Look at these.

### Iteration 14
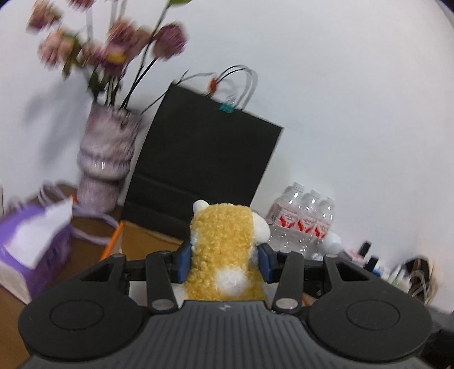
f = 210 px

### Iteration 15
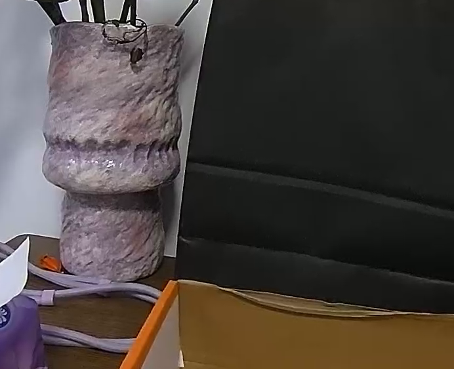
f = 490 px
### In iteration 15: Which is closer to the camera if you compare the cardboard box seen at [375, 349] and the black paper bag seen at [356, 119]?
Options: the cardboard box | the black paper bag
the cardboard box

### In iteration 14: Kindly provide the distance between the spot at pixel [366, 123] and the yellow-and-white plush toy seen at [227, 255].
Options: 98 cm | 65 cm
65 cm

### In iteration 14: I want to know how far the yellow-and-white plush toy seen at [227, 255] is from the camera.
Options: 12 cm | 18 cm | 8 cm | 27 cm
12 cm

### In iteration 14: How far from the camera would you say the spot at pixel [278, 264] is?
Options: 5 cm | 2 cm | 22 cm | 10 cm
10 cm

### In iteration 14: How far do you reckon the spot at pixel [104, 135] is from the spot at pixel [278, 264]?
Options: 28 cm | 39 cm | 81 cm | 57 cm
39 cm

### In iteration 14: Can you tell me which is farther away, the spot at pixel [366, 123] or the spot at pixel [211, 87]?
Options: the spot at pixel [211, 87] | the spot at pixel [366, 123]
the spot at pixel [366, 123]

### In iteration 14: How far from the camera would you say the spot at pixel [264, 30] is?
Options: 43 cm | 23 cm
43 cm

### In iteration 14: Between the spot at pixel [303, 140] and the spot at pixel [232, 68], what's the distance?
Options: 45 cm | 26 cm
26 cm

